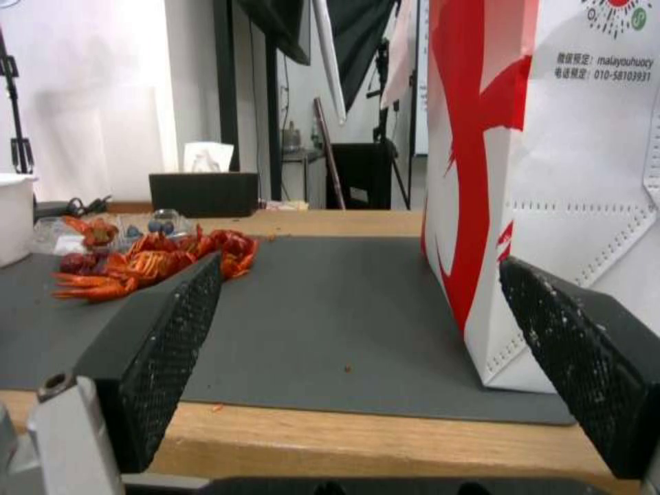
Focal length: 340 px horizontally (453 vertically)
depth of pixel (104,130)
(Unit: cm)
About 85.6 cm from the camera.

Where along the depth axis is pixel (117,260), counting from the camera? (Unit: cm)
The depth is 40.9 cm.

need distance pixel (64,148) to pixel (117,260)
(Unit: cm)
That's roughly 68.7 cm.

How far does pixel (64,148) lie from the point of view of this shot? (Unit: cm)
88.4 cm, roughly.

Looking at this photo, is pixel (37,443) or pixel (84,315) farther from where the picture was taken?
Farther: pixel (84,315)

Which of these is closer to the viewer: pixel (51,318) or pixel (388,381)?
Pixel (388,381) is in front.

